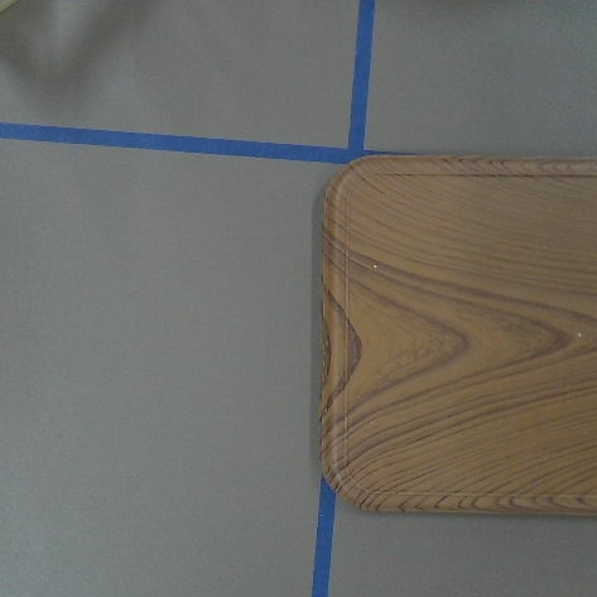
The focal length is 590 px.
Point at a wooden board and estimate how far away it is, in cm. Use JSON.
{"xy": [485, 278], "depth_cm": 35.2}
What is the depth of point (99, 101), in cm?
37.7
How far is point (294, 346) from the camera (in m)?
0.369
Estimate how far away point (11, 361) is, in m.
0.374
